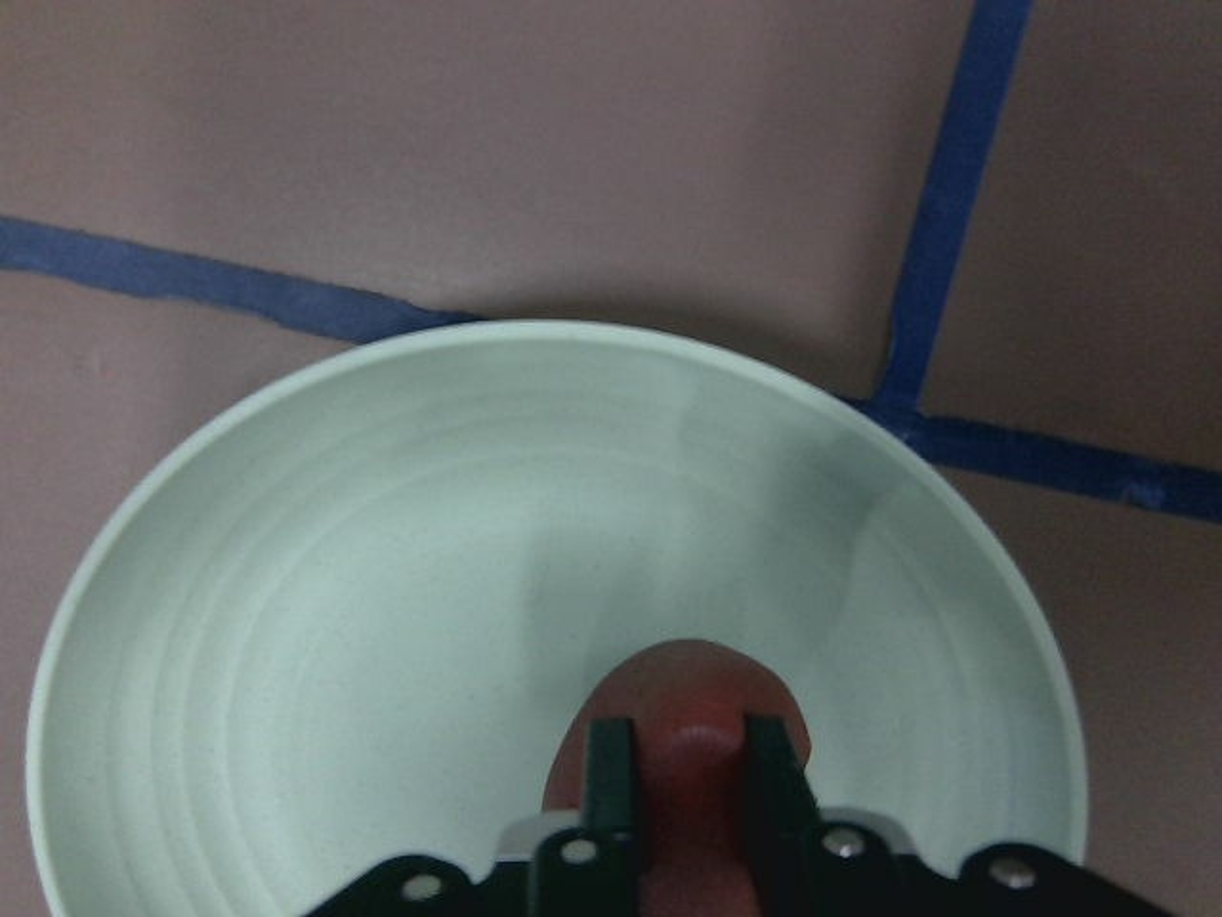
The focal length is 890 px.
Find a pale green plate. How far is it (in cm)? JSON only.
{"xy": [384, 631], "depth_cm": 18.1}
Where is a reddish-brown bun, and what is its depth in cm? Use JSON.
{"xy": [686, 726], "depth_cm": 14.6}
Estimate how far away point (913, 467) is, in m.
0.151
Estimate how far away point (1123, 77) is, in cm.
15.7
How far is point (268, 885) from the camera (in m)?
0.194
